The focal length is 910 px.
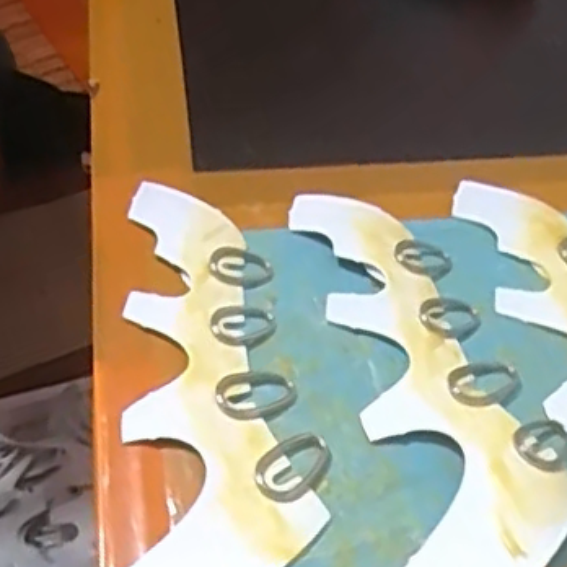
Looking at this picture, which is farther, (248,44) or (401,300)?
(248,44)

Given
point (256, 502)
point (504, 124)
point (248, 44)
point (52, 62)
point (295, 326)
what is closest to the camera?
point (256, 502)

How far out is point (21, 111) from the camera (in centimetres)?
87.8

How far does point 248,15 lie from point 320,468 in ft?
1.712

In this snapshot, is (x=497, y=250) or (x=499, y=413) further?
(x=497, y=250)

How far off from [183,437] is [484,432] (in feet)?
0.386

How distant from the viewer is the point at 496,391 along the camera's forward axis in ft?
1.271

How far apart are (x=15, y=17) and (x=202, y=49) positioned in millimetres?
354

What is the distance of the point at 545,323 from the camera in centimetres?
41.0

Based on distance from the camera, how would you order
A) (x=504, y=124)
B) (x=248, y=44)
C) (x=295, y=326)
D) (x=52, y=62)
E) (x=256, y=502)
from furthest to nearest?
(x=52, y=62) > (x=248, y=44) > (x=504, y=124) > (x=295, y=326) > (x=256, y=502)

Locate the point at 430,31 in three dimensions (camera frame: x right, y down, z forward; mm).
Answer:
(105, -179, 641)

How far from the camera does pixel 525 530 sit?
0.335 m

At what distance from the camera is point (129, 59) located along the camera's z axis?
0.512 metres

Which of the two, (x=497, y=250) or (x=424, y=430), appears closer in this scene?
(x=424, y=430)

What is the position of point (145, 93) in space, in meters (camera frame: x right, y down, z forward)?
(-0.076, -0.104, 0.491)

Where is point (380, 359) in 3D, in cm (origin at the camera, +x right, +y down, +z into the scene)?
(4.1, 3.2, 39.3)

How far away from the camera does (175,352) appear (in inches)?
15.13

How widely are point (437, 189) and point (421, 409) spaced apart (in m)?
0.133

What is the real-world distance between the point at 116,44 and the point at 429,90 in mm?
253

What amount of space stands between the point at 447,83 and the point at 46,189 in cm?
42.8

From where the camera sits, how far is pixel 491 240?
1.449ft

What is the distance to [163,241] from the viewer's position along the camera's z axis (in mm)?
424

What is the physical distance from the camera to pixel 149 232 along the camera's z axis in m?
0.431
